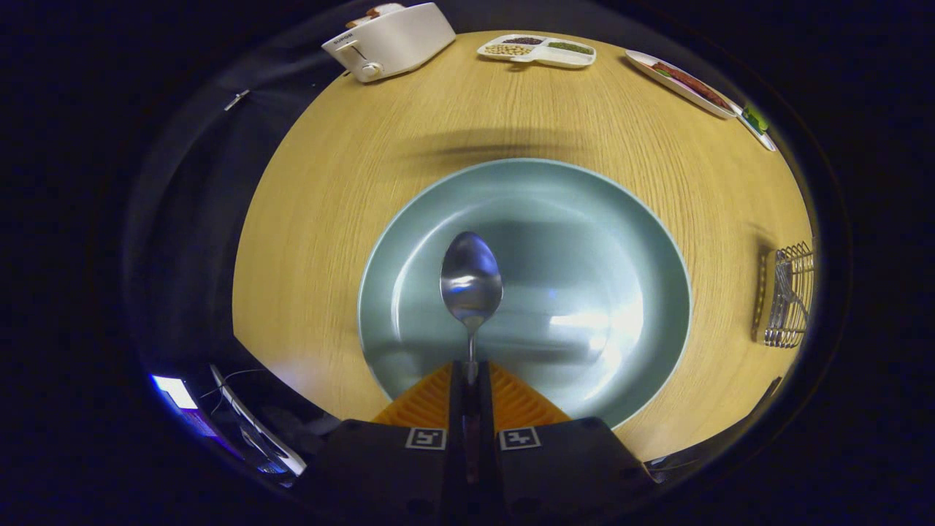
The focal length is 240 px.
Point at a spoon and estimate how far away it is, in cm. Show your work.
Pixel: (471, 282)
Edge pixels: (451, 313), (502, 297)
Span in pixels = √((502 − 451)² + (313 − 297)²) = 53 px
Physical span ≈ 3.1 cm
Depth = focal length × physical span ÷ span in pixels = 240 × 3.1 ÷ 53 = 14.0 cm
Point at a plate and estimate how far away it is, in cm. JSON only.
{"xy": [621, 241], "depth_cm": 12.5}
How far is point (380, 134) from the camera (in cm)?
19.5
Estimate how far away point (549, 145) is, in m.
0.15
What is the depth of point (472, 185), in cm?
13.7
